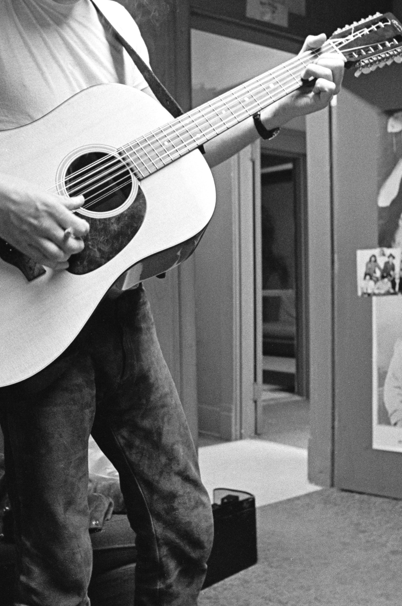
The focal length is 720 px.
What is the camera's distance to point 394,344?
252 cm

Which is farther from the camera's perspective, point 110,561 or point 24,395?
point 110,561

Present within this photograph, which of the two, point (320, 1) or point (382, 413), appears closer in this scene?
point (320, 1)

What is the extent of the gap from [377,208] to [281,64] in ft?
4.69

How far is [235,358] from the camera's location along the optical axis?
6.70ft

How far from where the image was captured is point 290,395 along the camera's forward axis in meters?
2.22

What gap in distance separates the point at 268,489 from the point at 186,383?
1.32 meters

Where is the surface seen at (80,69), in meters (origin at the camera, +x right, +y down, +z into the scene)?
(-0.17, -0.33, 1.00)

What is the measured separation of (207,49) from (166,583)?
88 cm

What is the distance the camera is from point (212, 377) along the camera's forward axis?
1840mm

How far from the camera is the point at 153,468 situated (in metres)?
1.05

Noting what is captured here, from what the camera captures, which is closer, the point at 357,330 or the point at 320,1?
the point at 320,1

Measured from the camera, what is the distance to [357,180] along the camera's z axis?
2.30 meters

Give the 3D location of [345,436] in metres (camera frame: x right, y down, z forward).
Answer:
(0.50, 0.46, 2.56)

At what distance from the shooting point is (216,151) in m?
1.07

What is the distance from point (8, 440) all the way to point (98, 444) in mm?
148

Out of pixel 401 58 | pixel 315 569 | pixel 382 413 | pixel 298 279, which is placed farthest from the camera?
pixel 382 413

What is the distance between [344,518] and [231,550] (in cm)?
68

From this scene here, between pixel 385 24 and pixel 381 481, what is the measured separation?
180 centimetres

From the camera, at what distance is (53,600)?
36.6 inches

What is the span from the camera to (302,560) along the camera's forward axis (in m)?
2.02

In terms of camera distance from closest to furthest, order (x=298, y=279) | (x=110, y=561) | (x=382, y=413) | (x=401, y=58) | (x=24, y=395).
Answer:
(x=24, y=395)
(x=401, y=58)
(x=110, y=561)
(x=298, y=279)
(x=382, y=413)

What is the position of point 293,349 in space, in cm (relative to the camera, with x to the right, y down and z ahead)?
(32, 17, 258)
